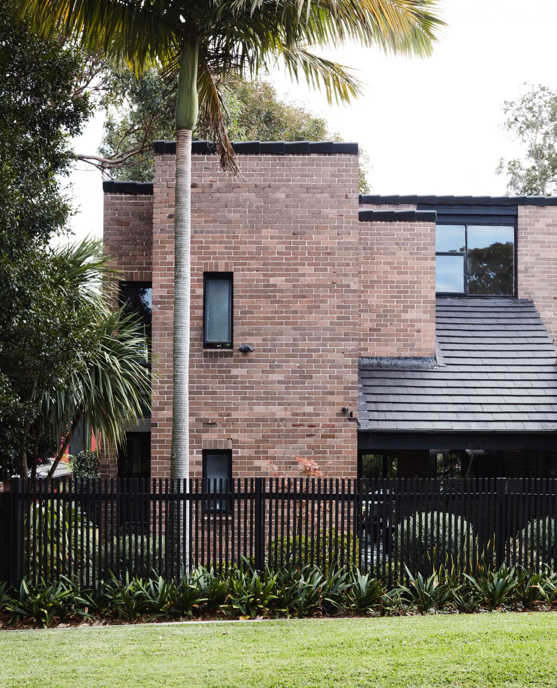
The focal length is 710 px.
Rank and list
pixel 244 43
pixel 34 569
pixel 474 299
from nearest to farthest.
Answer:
1. pixel 34 569
2. pixel 244 43
3. pixel 474 299

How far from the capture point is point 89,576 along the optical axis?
852 cm

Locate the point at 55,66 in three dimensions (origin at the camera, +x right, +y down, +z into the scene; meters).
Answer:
(-2.85, -3.55, 9.05)

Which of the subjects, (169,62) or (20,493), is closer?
(20,493)

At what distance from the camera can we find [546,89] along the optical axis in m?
37.3

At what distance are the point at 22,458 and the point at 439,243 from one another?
10.1 meters

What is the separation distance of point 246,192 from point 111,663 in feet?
27.7

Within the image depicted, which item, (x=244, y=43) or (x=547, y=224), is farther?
(x=547, y=224)

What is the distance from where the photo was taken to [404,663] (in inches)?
237

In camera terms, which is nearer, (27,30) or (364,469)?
(27,30)

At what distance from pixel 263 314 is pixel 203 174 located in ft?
8.96

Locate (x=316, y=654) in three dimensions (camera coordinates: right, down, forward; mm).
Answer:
(335, 2762, 6289)

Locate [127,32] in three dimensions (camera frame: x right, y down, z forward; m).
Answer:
(-2.08, -4.31, 9.77)

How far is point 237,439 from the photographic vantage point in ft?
39.8

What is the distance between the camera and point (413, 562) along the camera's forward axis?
29.1 feet

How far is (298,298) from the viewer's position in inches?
489

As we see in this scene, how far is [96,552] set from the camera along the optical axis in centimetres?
915

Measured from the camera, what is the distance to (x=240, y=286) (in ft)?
40.9

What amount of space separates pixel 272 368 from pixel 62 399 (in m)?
3.64

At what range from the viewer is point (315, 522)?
11.3 meters

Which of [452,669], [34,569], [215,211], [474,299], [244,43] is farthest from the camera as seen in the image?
[474,299]

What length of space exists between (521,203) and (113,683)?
13.7 m

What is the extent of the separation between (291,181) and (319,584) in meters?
7.09
